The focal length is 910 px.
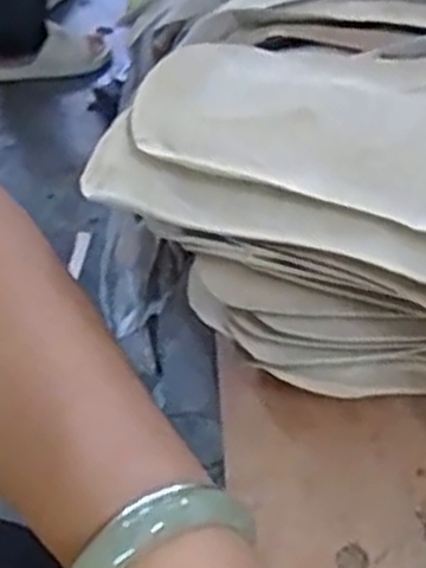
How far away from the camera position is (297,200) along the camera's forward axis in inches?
14.33

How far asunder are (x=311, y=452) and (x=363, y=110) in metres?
0.14

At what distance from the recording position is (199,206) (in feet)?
1.22

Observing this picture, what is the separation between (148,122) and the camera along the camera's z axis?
0.39 m

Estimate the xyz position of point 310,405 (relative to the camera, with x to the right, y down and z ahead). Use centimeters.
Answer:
(4.1, 5.1, 38.5)

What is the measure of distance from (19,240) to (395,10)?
11.19 inches

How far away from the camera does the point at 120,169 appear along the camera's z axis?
38.4cm

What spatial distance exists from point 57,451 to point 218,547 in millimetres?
65

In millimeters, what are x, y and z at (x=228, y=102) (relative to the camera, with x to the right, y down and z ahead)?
(7, -80, 402)

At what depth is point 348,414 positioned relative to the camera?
1.253ft

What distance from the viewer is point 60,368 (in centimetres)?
33.0

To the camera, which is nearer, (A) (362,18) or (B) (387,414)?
(B) (387,414)

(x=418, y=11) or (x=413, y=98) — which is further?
(x=418, y=11)

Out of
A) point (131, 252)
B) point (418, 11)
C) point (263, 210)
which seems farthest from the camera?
point (131, 252)

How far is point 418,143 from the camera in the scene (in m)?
0.37

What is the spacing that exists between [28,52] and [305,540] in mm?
1681

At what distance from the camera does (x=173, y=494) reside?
302mm

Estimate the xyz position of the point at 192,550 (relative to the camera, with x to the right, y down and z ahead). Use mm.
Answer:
(-6, 82, 285)

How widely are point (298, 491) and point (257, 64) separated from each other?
18.7 centimetres

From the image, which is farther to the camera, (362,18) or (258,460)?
(362,18)

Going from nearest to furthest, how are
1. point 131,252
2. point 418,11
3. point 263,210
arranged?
1. point 263,210
2. point 418,11
3. point 131,252

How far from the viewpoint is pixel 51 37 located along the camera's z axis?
1.85m

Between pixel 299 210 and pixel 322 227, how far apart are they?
0.01 meters
